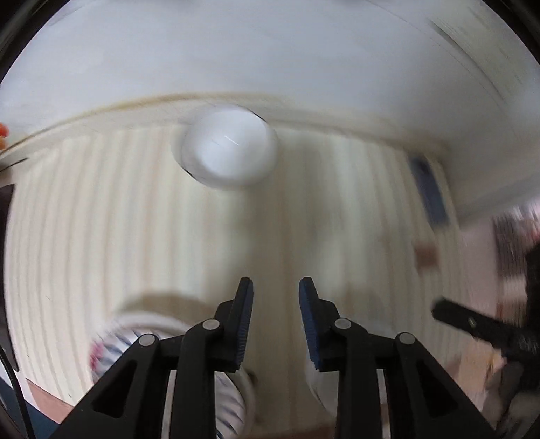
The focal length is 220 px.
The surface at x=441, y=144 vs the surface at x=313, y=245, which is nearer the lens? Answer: Closer: the surface at x=313, y=245
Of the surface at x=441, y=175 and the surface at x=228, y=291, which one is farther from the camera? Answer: I'd go with the surface at x=441, y=175.
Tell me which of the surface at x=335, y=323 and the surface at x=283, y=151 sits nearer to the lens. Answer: The surface at x=335, y=323, it seems.
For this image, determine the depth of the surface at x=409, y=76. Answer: The surface at x=409, y=76 sits about 21.6 cm away.
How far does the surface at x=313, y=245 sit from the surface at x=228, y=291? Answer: About 12.5 cm apart.
